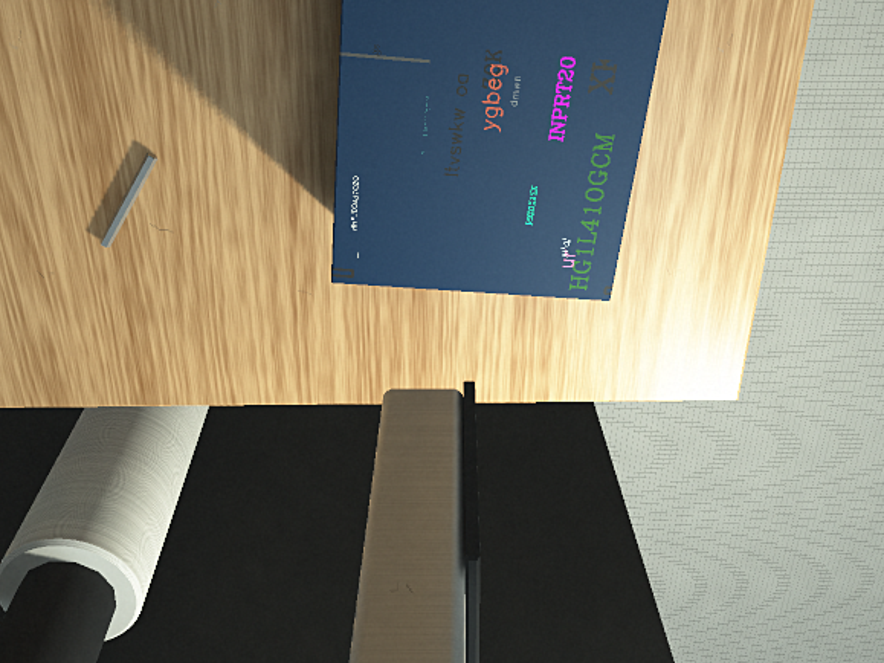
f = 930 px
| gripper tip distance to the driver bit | 40.8 centimetres |
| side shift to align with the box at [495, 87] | left: 1.5 centimetres |
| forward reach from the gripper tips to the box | 28.4 centimetres |
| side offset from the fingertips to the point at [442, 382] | left: 3.9 centimetres |
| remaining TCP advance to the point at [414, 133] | 28.3 centimetres |
